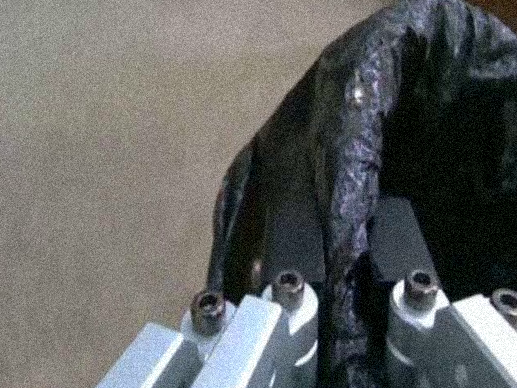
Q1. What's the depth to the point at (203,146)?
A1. around 51.2 cm

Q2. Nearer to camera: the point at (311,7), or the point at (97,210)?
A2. the point at (97,210)

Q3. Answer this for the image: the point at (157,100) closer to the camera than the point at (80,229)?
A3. no

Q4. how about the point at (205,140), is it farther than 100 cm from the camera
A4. no

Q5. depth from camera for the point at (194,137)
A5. around 51.0 cm

